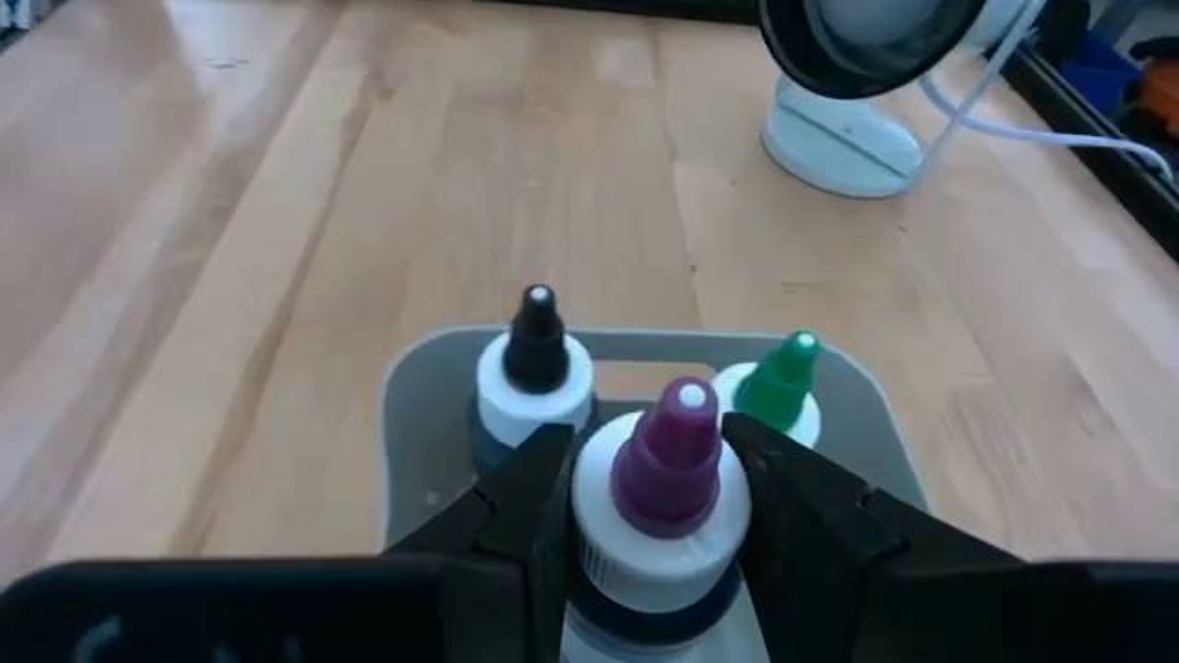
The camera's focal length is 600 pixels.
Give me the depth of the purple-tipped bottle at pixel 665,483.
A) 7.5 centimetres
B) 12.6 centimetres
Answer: A
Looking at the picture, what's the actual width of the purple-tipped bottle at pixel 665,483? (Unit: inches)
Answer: 0.5 inches
